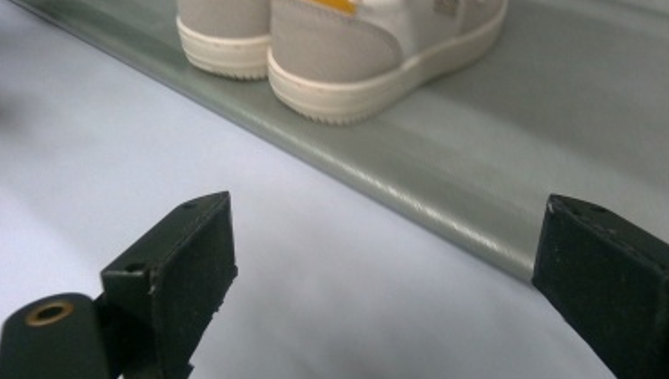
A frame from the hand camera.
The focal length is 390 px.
<question>Distance from the surface at (595, 320) to the shoes at (343, 44) (meters)?</question>
<answer>about 0.127 m</answer>
<question>Need depth of the shoes at (343, 44) from the camera. Give it in meters.</question>
<answer>about 0.158 m</answer>
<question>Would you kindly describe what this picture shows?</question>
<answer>Two black gripper jaws are held over a pale surface, with a pair of light shoes resting on a grey-green ledge behind them.</answer>
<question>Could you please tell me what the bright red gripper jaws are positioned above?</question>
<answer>The jaws are black, above a pale surface.</answer>
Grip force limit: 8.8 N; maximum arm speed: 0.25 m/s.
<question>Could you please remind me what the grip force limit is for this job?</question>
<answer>8.8 N</answer>
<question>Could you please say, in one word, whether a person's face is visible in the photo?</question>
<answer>No</answer>
<question>How far would I have to move to get from the surface at (208, 269) to the surface at (253, 58) in a straight line (meters)?</question>
<answer>about 0.139 m</answer>
